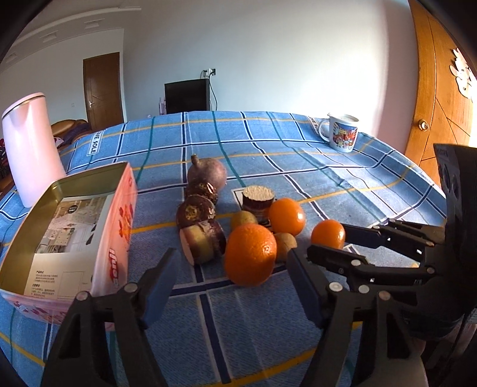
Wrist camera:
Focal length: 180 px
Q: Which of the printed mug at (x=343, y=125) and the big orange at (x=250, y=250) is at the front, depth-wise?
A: Pretty sure it's the big orange.
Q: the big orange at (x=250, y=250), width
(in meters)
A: Somewhere near 0.035 m.
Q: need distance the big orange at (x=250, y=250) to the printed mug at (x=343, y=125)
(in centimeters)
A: That's roughly 44.8 cm.
